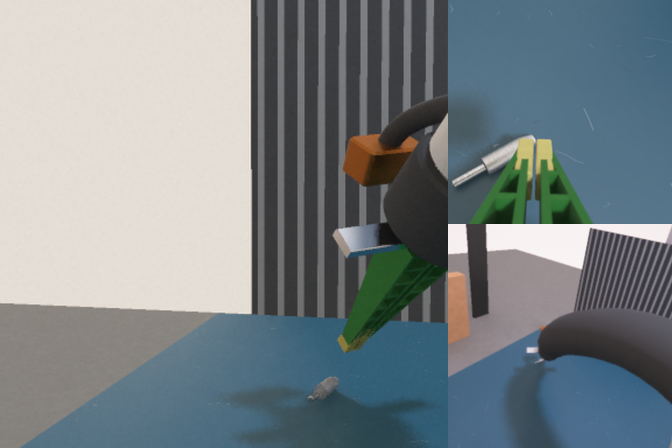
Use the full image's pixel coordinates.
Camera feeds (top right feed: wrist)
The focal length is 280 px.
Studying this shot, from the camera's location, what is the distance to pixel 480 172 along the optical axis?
138mm

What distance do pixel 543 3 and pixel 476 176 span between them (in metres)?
0.138

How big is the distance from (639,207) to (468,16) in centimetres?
16.3

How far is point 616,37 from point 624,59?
2.0cm

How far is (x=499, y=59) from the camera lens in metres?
0.179

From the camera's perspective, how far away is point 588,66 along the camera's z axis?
0.189 meters

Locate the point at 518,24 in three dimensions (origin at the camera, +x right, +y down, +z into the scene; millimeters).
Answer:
(-29, -62, 196)

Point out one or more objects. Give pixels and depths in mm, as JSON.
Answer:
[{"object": "plug", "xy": [492, 161], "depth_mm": 138}]

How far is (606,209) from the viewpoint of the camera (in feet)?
0.482

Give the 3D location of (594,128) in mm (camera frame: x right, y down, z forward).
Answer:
(21, 10, 167)

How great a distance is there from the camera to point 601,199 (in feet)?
0.488

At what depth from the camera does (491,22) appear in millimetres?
192

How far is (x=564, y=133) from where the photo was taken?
0.163 meters

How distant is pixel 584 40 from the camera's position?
19.9cm

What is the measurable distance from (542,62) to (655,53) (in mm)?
82
